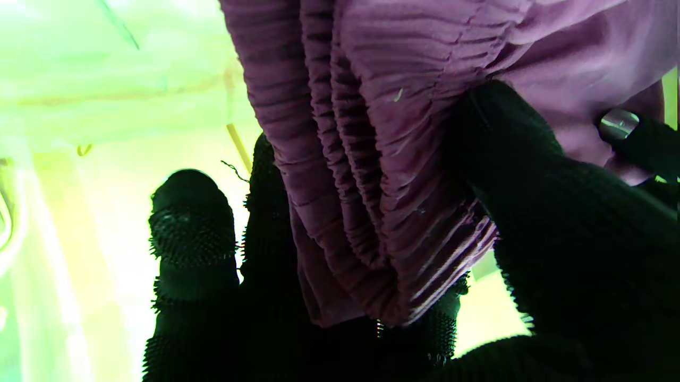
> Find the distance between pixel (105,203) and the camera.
365 mm.
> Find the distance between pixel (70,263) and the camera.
348 mm.
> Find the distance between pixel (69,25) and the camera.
130 mm.
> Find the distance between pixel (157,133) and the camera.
360 mm.
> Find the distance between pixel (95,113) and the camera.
245 mm.
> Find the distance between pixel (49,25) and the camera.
127 mm.
